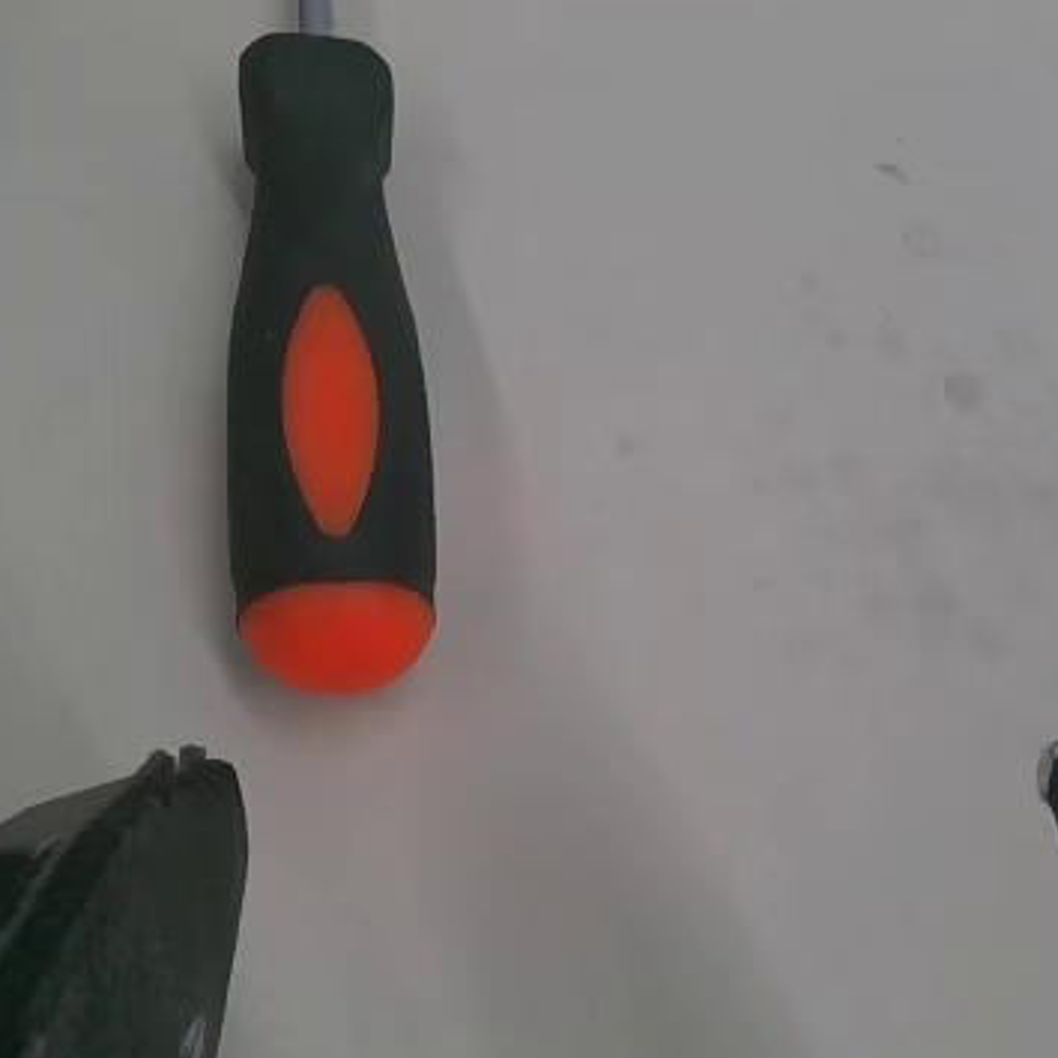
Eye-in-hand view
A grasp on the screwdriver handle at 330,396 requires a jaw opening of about 0.022 m.
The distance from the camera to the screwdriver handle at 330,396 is 0.136 m.
